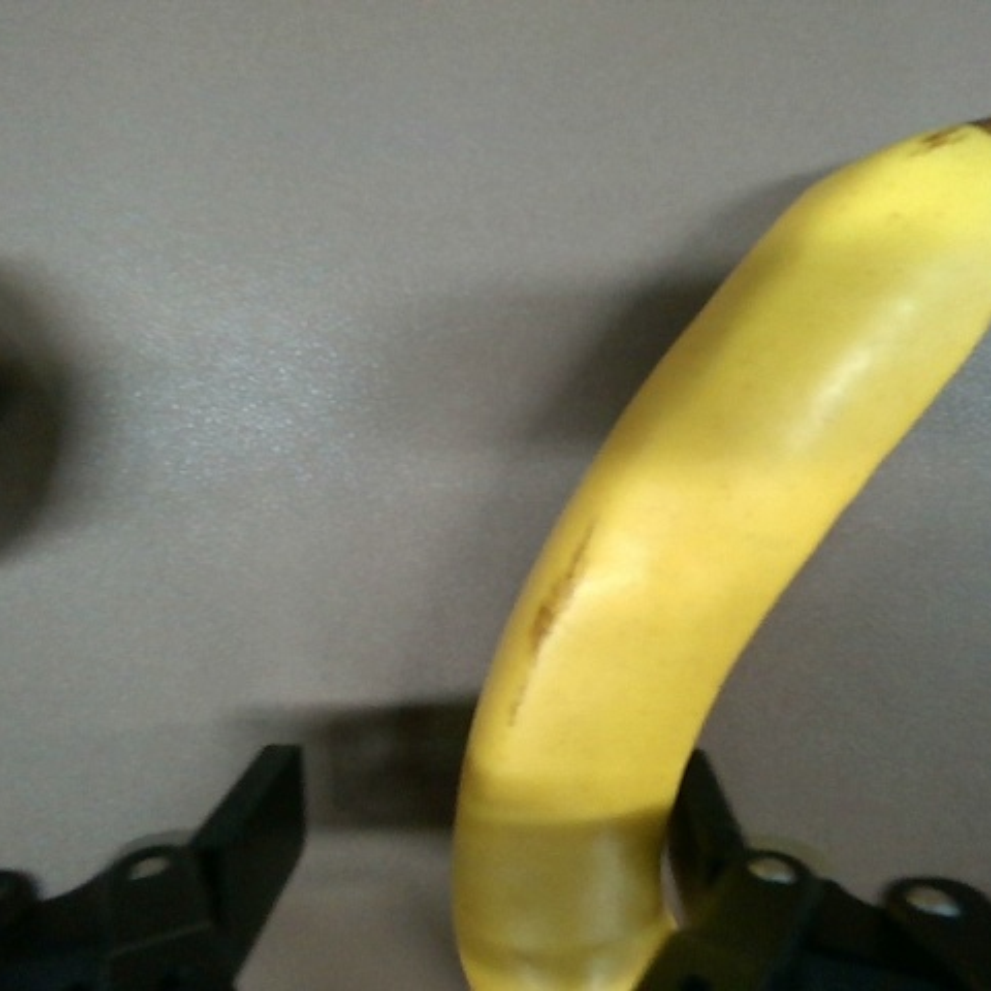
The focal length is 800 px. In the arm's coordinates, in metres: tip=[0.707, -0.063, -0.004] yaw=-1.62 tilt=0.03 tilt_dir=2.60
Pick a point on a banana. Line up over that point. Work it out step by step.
Banana: at (868, 294)
Spot straight below the gripper: (482, 806)
Gap right in the image: about 0.060 m
Gap up in the image: about 0.096 m
Image right, in the arm's axes = (cos(yaw), sin(yaw)) = (cos(-1.62), sin(-1.62)) = (-0.049, -0.999)
Image up, in the arm's axes = (-sin(yaw), cos(yaw)) = (0.999, -0.049)
Move = gap right * image right + gap up * image up = 0.060 * (-0.049, -0.999) + 0.096 * (0.999, -0.049) = (0.093, -0.065) m
Goal = tip + move = (0.707, -0.063) + (0.093, -0.065) = (0.800, -0.128) m
Length of the move = sqrt(0.093^2 + (-0.065)^2) = 0.113 m
Lined up before moving (within 0.02 m)? 0.113 >= 0.02, so no
